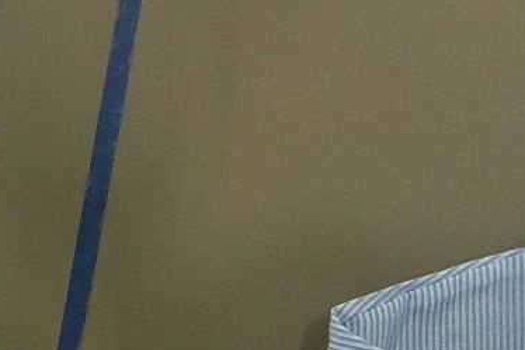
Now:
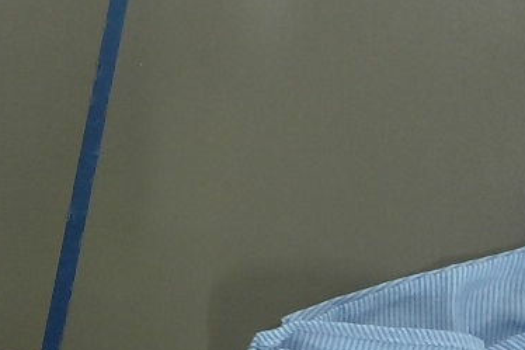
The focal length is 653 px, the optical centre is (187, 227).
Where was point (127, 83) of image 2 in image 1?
[156, 22]
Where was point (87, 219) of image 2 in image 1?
[110, 195]
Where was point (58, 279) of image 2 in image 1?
[75, 268]
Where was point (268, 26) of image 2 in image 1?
out of view
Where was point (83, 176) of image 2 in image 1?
[104, 140]
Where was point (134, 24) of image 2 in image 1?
out of view
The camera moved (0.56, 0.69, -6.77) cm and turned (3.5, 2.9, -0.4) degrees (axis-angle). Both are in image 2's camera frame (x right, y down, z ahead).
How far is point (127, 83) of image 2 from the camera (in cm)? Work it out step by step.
Match in image 1: (156, 22)
Lens distortion: small
With the camera's turn undone = (156, 22) rotated by (-3.5, -2.9, 0.4) degrees = (125, 64)
Disparity in y = 64 - 83 = -19 px
Pixels from centre = 64 - 227 = -163 px
Depth = (focal length × move down - pixels from centre × move ahead) / disparity = (653 × 0.69 - (-163) × (-6.77)) / (-19) = (450.57 - 1103.51) / (-19) = -652.94 / (-19) = 34.4 cm
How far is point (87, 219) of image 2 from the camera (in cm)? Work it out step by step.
Match in image 1: (110, 195)
Lens distortion: small
With the camera's turn undone = (110, 195) rotated by (-3.5, -2.9, 0.4) degrees = (76, 234)
Disparity in y = 234 - 219 = 15 px
Pixels from centre = 234 - 227 = 7 px
Depth = (focal length × move down - pixels from centre × move ahead) / disparity = (653 × 0.69 - 7 × (-6.77)) / 15 = (450.57 - (-47.39)) / 15 = 497.96 / 15 = 33.2 cm
